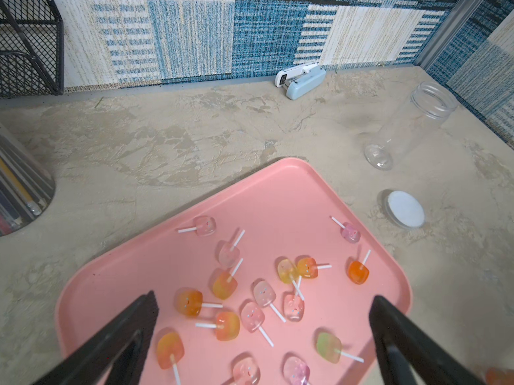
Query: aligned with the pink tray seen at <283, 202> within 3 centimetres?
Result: Nope.
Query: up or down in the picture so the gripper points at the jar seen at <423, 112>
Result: up
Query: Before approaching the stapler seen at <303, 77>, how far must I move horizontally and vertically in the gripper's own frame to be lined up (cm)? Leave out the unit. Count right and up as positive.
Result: [7.4, 6.7]
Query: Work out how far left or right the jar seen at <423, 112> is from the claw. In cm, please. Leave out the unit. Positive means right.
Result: 20.5
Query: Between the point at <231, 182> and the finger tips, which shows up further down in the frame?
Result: The finger tips.
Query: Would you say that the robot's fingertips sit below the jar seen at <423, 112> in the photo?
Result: Yep.
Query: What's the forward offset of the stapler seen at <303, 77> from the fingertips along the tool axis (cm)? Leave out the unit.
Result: 38.0
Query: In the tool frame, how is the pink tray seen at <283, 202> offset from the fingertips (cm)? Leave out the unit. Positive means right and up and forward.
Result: [2.6, -6.3, 18.2]
